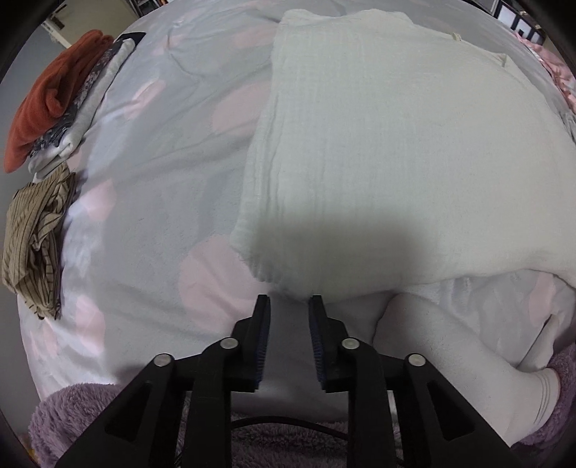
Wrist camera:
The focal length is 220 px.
Prompt: Give a pixel on a white crinkled garment, and its distance along the optical axis in inches.
Response: x=389, y=155, 5 inches

